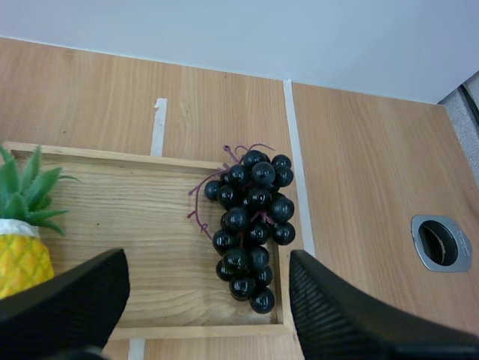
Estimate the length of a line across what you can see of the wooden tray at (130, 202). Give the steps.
Actual size ≈ 15.7 cm
Edges: (167, 158), (167, 337)
Size in pixels = 337 - 158 = 179 px
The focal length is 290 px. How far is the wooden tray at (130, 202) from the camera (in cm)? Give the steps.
Depth = focal length × actual size / size in pixels = 290 × 15.7 / 179 = 25.4 cm
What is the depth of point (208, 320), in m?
0.25
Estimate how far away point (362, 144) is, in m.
0.39
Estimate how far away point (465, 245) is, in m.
0.35
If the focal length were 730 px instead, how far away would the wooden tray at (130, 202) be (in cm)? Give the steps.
Depth = focal length × actual size / size in pixels = 730 × 15.7 / 179 = 64.0 cm
